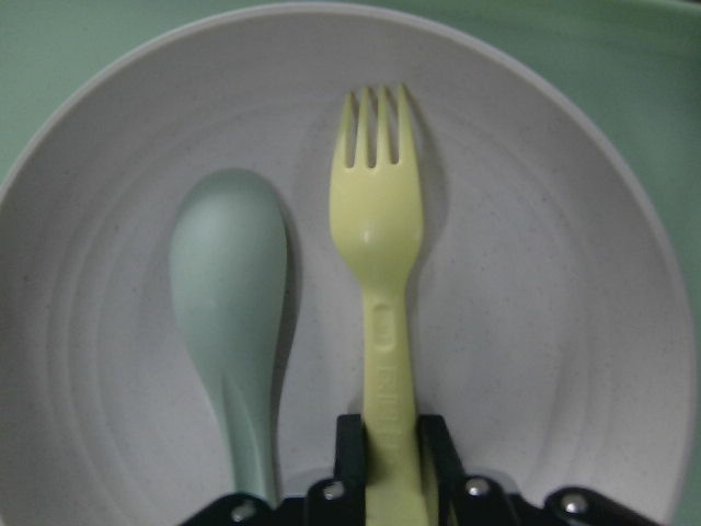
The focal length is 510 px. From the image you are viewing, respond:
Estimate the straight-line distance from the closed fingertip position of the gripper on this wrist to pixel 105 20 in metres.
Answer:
0.164

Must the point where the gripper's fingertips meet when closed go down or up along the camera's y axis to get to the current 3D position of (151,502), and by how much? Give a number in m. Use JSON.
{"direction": "down", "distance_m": 0.022}

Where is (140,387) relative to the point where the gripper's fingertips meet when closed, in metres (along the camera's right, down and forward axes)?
(-0.080, -0.018, 0.002)

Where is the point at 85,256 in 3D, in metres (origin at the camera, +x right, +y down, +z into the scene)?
(-0.081, -0.002, 0.155)

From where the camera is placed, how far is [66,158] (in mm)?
141

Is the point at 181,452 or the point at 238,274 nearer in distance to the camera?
the point at 238,274

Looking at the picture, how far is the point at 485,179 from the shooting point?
14.5cm

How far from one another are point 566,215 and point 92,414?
0.156 metres

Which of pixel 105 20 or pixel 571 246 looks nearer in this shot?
pixel 571 246

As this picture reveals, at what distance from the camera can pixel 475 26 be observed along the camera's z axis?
0.152 m

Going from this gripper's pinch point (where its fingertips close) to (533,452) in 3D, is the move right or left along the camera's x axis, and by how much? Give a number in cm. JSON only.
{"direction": "right", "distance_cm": 4.2}

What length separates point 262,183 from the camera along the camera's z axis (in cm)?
15.1

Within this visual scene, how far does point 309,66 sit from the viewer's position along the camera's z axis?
14.0cm

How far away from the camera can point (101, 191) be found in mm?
150

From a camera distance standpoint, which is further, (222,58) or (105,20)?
(105,20)

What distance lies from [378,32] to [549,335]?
96 mm

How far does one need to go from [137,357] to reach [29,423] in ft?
0.116

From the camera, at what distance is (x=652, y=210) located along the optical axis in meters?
0.121

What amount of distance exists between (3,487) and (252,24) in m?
0.147

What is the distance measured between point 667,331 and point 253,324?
0.108 metres

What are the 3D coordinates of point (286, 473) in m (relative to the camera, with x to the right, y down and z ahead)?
(-0.021, 0.067, 0.163)

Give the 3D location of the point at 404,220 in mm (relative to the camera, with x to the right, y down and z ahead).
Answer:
(15, -13, 146)

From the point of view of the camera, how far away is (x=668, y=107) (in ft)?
0.488

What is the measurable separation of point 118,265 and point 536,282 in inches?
4.98

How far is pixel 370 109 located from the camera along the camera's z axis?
14.6 cm
